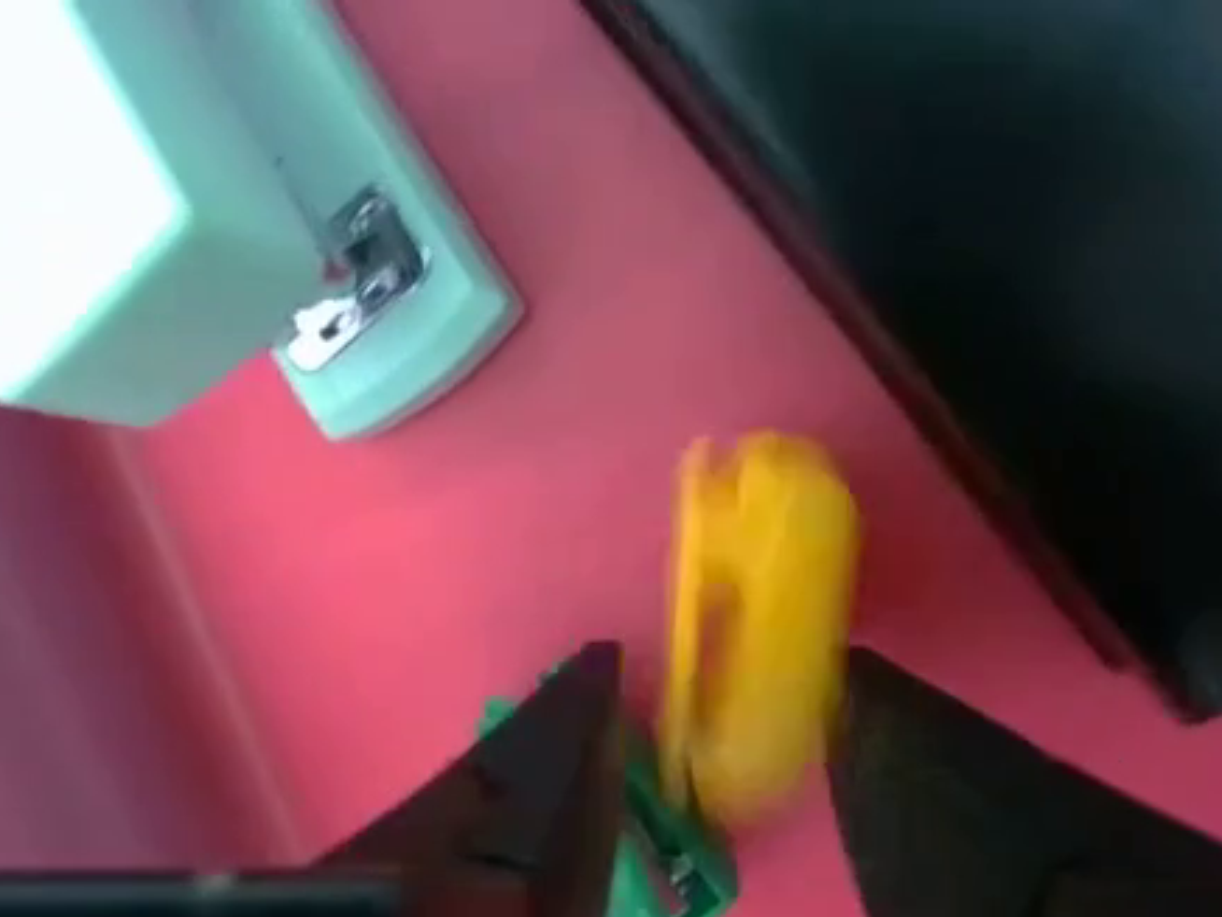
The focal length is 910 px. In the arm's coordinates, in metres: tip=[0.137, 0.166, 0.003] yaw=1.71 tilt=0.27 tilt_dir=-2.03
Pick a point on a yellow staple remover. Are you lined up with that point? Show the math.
Yellow staple remover: pixel (758, 623)
Going straight down, the gripper lands at: (716, 672)
Gap right in the picture ~ 0.007 m
Gap up in the picture ~ 0.011 m
Picture right, in the arm's axes = (cos(yaw), sin(yaw)) = (cos(1.71), sin(1.71)) = (-0.139, 0.990)
Picture up, in the arm's axes = (-sin(yaw), cos(yaw)) = (-0.990, -0.139)
Move = gap right * picture right + gap up * picture up = 0.007 * (-0.139, 0.990) + 0.011 * (-0.990, -0.139) = (-0.012, 0.005) m
New position = tip + move = (0.137, 0.166) + (-0.012, 0.005) = (0.125, 0.171) m
Distance to move = sqrt((-0.012)**2 + 0.005**2) = 0.013 m
Lined up (within 0.02 m)? 0.013 < 0.02, so yes
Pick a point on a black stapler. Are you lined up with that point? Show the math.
Black stapler: pixel (1130, 309)
Going straight down, the gripper lands at: (716, 672)
Gap right in the picture ~ 0.032 m
Gap up in the picture ~ 0.042 m
Picture right, in the arm's axes = (cos(yaw), sin(yaw)) = (cos(1.71), sin(1.71)) = (-0.139, 0.990)
Picture up, in the arm's axes = (-sin(yaw), cos(yaw)) = (-0.990, -0.139)
Move = gap right * picture right + gap up * picture up = 0.032 * (-0.139, 0.990) + 0.042 * (-0.990, -0.139) = (-0.046, 0.026) m
New position = tip + move = (0.137, 0.166) + (-0.046, 0.026) = (0.091, 0.192) m
Distance to move = sqrt((-0.046)**2 + 0.026**2) = 0.053 m
Lined up (within 0.02 m)? 0.053 >= 0.02, so no
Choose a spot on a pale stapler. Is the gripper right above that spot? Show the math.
Pale stapler: pixel (149, 211)
Going straight down, the gripper lands at: (716, 672)
Gap right in the picture ~ -0.039 m
Gap up in the picture ~ 0.050 m
Picture right, in the arm's axes = (cos(yaw), sin(yaw)) = (cos(1.71), sin(1.71)) = (-0.139, 0.990)
Picture up, in the arm's axes = (-sin(yaw), cos(yaw)) = (-0.990, -0.139)
Move = gap right * picture right + gap up * picture up = -0.039 * (-0.139, 0.990) + 0.050 * (-0.990, -0.139) = (-0.044, -0.046) m
New position = tip + move = (0.137, 0.166) + (-0.044, -0.046) = (0.093, 0.120) m
Distance to move = sqrt((-0.044)**2 + (-0.046)**2) = 0.064 m
Lined up (within 0.02 m)? 0.064 >= 0.02, so no
